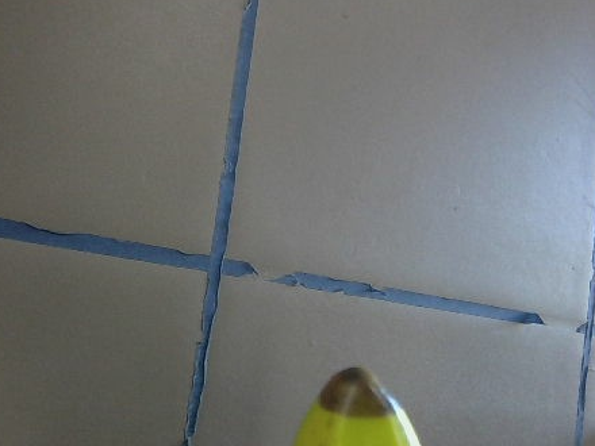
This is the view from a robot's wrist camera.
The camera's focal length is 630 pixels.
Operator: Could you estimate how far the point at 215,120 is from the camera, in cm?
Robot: I'd estimate 38.8 cm.
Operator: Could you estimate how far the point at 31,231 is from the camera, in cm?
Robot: I'd estimate 32.4 cm.
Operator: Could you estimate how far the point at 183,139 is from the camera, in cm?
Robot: I'd estimate 37.5 cm.
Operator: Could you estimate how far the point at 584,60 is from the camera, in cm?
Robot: I'd estimate 60.8 cm.
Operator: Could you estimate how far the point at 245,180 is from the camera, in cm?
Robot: I'd estimate 39.8 cm.
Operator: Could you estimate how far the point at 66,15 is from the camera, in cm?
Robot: I'd estimate 34.0 cm.
